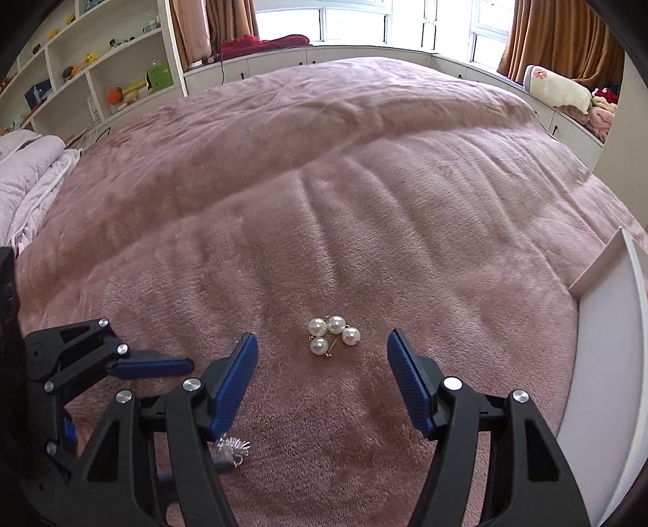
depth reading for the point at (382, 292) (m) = 0.165
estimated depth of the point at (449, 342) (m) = 0.144
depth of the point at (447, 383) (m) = 0.074
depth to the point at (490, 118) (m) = 0.333
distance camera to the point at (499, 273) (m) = 0.168
